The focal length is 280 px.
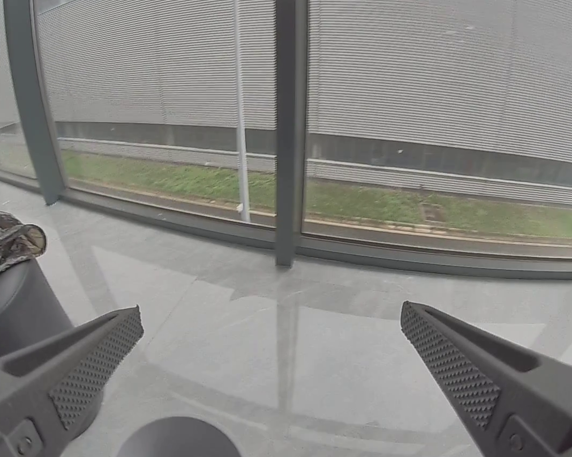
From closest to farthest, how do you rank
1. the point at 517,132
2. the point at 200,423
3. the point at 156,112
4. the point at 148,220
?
the point at 200,423 < the point at 517,132 < the point at 156,112 < the point at 148,220

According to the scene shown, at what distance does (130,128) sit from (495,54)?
1.37 m

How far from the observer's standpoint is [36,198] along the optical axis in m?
1.25

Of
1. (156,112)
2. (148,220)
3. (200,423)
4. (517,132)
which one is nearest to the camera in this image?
(200,423)

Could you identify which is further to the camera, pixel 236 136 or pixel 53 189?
pixel 53 189

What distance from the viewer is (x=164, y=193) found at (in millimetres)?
1171

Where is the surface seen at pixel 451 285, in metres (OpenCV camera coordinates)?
(0.569, 0.214, 0.902)

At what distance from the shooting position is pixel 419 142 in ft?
2.67

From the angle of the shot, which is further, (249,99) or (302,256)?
(302,256)

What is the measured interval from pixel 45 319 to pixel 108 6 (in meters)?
1.09

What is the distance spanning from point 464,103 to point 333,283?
2.334ft

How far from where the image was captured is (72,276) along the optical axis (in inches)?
33.85

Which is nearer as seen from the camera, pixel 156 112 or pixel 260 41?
pixel 260 41

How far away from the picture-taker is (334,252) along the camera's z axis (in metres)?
1.02

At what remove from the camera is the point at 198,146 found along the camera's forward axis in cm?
99.7

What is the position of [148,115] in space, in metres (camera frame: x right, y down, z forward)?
(-0.555, -0.437, 0.964)

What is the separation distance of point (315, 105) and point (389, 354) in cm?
75.8

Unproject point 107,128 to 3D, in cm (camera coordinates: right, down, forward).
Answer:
(-80.8, -42.1, 104.4)

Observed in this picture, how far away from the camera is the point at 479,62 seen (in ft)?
2.08

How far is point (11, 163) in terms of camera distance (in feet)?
4.42

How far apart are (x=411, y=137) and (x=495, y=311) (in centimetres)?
63.5

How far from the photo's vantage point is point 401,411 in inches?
23.35

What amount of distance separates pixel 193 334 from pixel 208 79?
81.3cm
